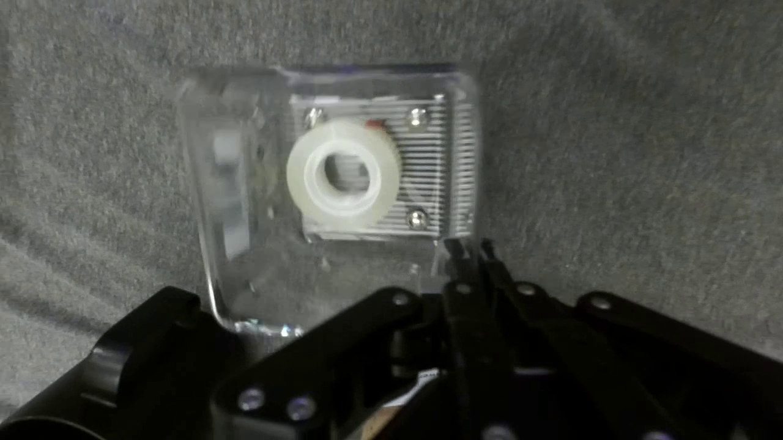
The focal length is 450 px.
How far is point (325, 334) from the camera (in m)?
0.104
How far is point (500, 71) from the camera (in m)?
0.216
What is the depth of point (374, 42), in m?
0.220
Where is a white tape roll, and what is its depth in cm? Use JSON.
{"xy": [346, 211], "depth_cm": 24.7}
